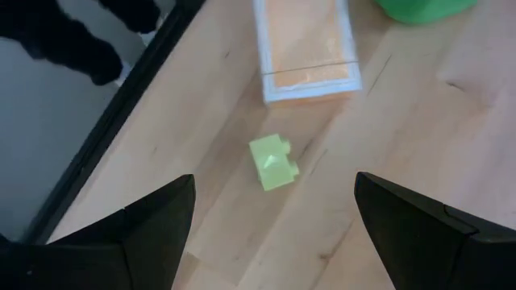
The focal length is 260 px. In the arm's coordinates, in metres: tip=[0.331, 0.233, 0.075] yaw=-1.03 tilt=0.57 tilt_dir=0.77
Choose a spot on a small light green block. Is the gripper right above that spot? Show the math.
Small light green block: pixel (278, 170)
Going straight down, the gripper lands at: (287, 190)
Offset right in the picture ≈ -0.004 m
Offset up in the picture ≈ 0.012 m
Picture right, in the arm's axes = (cos(yaw), sin(yaw)) = (cos(-1.03), sin(-1.03)) = (0.515, -0.857)
Picture up, in the arm's axes = (-sin(yaw), cos(yaw)) = (0.857, 0.515)
Move = offset right × picture right + offset up × picture up = -0.004 × (0.515, -0.857) + 0.012 × (0.857, 0.515) = (0.008, 0.010) m
Goal = tip + move = (0.331, 0.233) + (0.008, 0.010) = (0.339, 0.243) m
Length of the move = √(0.008² + 0.010²) = 0.013 m
Lined up (within 0.02 m)? 0.013 < 0.02, so yes
